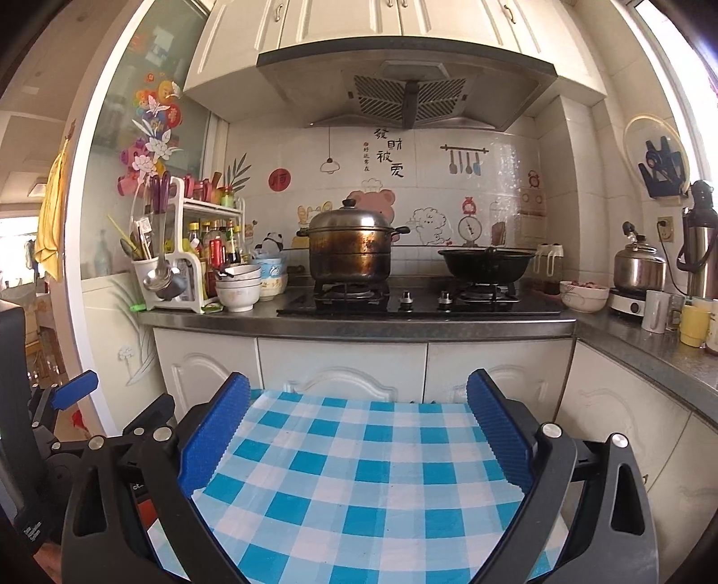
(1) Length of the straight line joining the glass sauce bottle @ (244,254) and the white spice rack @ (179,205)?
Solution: 36.7 cm
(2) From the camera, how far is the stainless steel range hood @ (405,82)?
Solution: 65.8 cm
